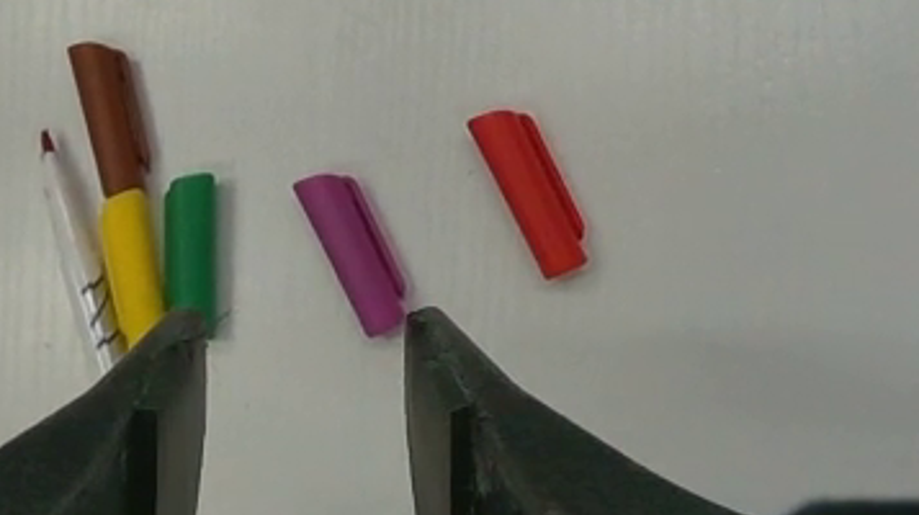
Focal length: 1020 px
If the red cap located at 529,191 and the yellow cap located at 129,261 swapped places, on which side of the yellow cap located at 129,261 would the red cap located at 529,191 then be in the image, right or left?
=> left
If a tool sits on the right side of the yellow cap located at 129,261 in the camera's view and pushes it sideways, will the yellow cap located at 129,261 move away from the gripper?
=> yes
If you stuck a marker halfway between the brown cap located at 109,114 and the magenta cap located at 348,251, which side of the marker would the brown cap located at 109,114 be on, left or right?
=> left
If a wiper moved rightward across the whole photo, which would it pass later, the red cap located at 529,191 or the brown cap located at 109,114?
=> the red cap
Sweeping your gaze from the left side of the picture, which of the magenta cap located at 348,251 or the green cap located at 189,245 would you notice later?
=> the magenta cap
